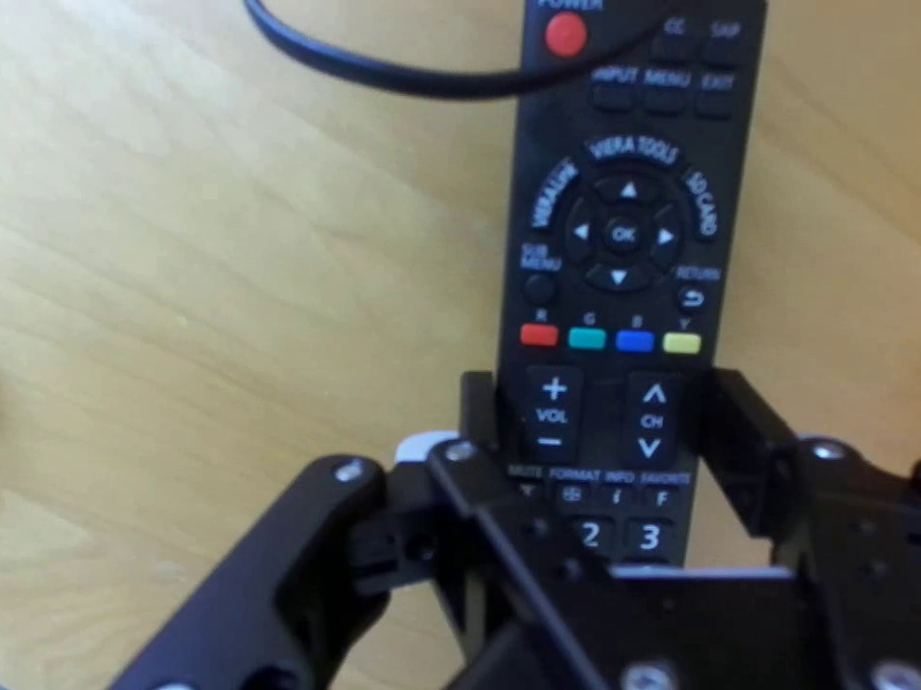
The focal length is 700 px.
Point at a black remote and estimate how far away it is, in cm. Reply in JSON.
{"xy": [631, 135], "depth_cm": 14.8}
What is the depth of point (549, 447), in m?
0.16
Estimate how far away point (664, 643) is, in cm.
7.3
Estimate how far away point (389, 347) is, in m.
0.20
